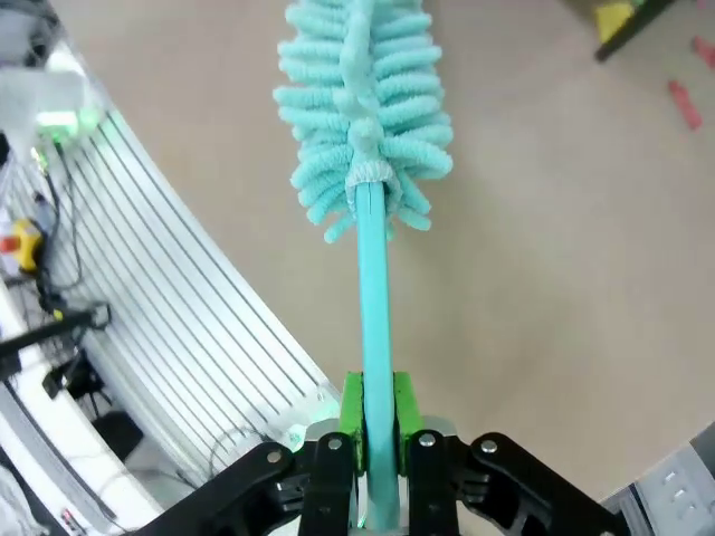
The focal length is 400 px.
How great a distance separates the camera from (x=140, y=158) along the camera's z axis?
0.557 meters

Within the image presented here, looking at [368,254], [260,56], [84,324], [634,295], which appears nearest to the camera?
[368,254]

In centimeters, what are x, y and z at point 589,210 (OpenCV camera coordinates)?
(20.3, -5.8, 30.6)

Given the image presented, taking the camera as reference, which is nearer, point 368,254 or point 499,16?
point 368,254

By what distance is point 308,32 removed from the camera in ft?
0.463

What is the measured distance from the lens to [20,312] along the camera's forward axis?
64.9 cm

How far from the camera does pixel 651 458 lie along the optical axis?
33.6 centimetres

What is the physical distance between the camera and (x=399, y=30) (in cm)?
13.6

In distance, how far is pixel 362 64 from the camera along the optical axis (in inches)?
4.98

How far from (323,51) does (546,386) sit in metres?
0.347

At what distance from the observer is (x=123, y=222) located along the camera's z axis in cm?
58.8

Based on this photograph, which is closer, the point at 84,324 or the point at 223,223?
the point at 223,223

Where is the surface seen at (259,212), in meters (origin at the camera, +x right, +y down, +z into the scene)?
(-0.092, -0.062, 0.379)

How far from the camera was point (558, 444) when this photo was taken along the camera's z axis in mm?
357

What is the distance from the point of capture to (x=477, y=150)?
1.049 feet

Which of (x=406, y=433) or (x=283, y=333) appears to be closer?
(x=406, y=433)

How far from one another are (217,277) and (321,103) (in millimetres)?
472

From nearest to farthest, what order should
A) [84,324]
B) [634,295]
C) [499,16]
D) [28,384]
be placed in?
[499,16]
[634,295]
[84,324]
[28,384]

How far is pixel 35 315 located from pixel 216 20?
0.739 meters

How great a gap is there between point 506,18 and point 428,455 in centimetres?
35.2

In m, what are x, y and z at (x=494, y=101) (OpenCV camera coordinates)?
(0.118, -0.150, 0.307)

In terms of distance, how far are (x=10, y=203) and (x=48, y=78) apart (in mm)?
359

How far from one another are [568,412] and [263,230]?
1.157 feet
